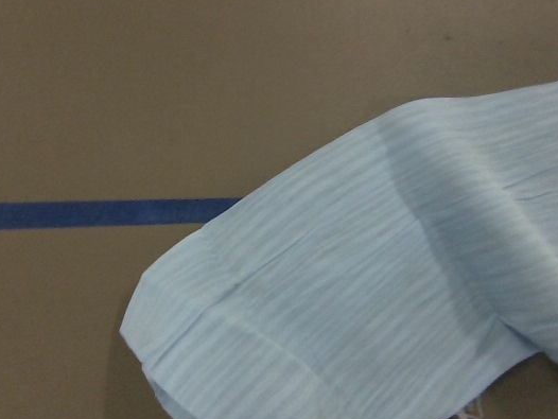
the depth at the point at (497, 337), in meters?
0.211 meters or so.
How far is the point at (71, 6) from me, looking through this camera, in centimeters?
Somewhere near 21.0 centimeters.
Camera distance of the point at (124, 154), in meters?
I'd estimate 0.203 meters.
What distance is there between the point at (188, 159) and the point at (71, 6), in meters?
0.082 meters or so.
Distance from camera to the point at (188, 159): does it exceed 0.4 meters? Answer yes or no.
No.
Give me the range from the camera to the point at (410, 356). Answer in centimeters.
The camera is 20.2 centimeters from the point at (410, 356).
